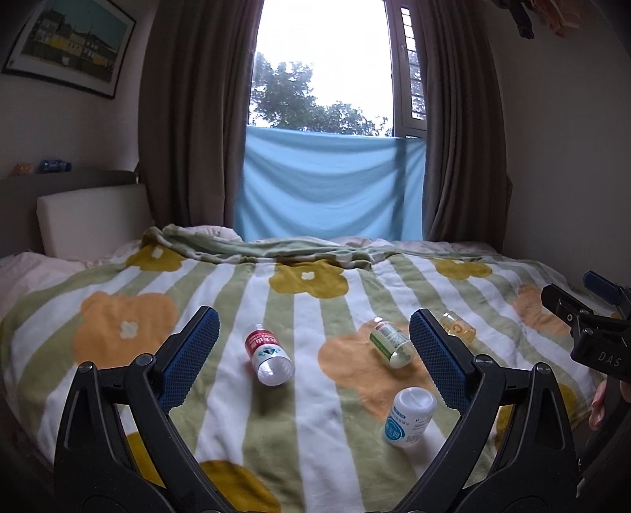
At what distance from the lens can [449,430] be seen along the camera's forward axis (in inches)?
9.22

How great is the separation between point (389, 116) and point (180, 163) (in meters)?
1.198

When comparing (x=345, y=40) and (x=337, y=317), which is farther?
(x=345, y=40)

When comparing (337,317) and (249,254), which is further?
(249,254)

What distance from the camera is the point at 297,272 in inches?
31.40

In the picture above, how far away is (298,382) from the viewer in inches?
14.19

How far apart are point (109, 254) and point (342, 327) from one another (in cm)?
84.1

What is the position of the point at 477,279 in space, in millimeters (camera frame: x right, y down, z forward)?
(542, 125, 683)

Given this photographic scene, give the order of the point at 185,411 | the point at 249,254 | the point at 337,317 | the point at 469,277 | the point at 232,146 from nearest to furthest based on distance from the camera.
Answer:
the point at 185,411 < the point at 337,317 < the point at 469,277 < the point at 249,254 < the point at 232,146

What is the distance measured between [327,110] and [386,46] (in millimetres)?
665

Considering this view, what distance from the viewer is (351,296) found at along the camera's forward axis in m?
0.673

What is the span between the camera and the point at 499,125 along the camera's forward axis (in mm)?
1052

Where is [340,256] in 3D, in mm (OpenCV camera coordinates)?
(84, 48, 846)

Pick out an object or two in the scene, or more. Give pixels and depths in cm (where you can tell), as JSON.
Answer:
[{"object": "flower-patterned blanket", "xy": [316, 442], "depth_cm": 24.0}, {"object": "green-labelled clear cup", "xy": [392, 343]}, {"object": "amber cup", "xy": [457, 326], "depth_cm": 42.8}, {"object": "red label", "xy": [264, 339], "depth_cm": 38.8}, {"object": "blue label", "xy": [392, 430], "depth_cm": 24.0}]

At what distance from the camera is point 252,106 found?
118.1 centimetres

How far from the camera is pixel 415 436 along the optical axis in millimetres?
225

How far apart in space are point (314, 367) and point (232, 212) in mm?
969

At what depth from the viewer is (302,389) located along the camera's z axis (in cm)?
34.6
